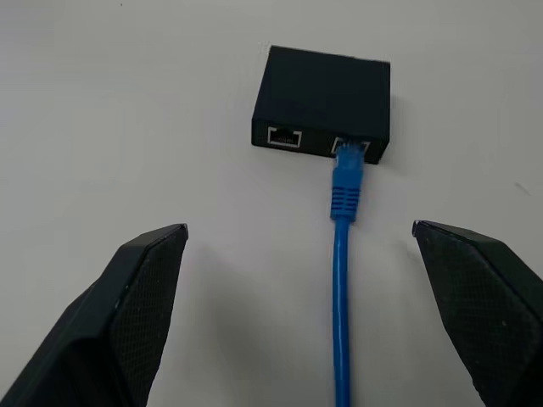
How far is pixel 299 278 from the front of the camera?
0.119 m

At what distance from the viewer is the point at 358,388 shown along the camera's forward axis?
104 mm

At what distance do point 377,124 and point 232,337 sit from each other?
9.6 cm

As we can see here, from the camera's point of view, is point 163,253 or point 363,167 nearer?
point 163,253

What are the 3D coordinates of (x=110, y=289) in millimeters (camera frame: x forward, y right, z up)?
(62, -29, -16)

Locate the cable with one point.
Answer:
[343, 279]

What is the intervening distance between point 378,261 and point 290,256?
3.2 centimetres

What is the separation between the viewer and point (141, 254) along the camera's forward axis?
0.071m

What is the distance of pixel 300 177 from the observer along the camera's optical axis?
0.458 ft

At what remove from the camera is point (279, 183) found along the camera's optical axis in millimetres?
138

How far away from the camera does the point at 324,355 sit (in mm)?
108

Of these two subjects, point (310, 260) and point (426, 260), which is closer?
point (426, 260)

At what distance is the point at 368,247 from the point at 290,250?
0.095ft

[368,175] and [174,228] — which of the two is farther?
[368,175]

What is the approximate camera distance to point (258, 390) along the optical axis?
0.103 metres

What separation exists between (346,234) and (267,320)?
0.134ft

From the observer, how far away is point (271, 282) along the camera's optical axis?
0.386ft

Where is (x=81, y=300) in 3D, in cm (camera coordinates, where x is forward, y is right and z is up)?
(6.2, -3.4, -1.8)
